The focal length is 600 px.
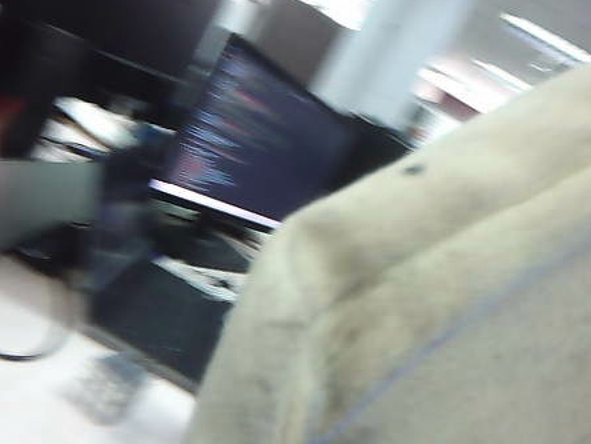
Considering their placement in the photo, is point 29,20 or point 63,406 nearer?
point 63,406

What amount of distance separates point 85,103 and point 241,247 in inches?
23.89

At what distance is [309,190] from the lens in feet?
5.570

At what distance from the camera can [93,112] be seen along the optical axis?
1351 mm

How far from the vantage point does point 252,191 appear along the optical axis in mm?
1497

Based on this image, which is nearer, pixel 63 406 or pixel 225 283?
pixel 63 406

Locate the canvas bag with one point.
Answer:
(489, 319)

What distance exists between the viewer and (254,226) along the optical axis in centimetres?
157.4

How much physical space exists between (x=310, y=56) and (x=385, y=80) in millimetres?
590

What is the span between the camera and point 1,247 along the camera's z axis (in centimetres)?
97.5

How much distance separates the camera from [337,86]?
437.7 centimetres

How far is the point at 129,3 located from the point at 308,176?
0.675m

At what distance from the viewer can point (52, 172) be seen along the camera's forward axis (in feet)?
3.273

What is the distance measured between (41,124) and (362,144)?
1.978 meters

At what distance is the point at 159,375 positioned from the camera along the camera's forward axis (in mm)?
898

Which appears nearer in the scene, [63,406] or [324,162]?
[63,406]

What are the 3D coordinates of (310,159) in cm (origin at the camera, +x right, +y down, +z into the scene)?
(4.2, -17.0, 163.2)

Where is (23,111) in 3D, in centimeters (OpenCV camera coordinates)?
(-44.2, -18.0, 97.4)
